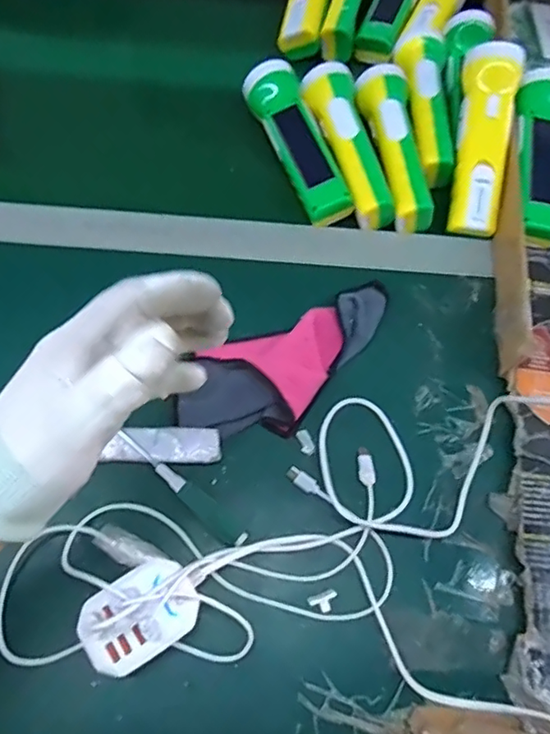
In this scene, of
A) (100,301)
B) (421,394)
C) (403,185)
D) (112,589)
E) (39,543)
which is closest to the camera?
(100,301)

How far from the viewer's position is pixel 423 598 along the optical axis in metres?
0.40

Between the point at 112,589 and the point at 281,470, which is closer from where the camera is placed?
the point at 112,589

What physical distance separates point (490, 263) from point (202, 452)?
12.11 inches

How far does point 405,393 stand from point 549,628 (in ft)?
0.63

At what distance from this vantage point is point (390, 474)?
434 mm

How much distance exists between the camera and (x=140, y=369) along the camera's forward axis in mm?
234

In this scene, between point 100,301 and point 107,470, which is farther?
point 107,470

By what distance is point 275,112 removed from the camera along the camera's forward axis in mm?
546

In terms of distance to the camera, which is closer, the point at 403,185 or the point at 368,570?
the point at 368,570

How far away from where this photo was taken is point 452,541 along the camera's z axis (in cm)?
42.0

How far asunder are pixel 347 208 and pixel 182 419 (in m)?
0.25

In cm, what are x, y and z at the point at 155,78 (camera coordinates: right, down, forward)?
(-15.2, -36.8, 72.6)

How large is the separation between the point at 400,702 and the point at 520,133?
47.8 cm

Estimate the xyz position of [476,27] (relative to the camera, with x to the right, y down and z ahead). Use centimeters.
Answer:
(20.9, -35.2, 59.0)

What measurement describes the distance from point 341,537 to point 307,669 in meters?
0.09

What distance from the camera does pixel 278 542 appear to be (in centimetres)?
40.7

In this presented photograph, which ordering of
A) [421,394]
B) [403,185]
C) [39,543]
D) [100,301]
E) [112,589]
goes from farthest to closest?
1. [403,185]
2. [421,394]
3. [39,543]
4. [112,589]
5. [100,301]

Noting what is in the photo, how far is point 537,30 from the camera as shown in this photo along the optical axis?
633 millimetres

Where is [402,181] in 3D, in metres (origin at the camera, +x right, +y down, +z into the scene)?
(0.116, -0.168, 0.516)

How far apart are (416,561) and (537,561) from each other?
3.36 inches

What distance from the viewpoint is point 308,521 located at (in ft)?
1.38

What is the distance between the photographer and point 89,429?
0.780ft
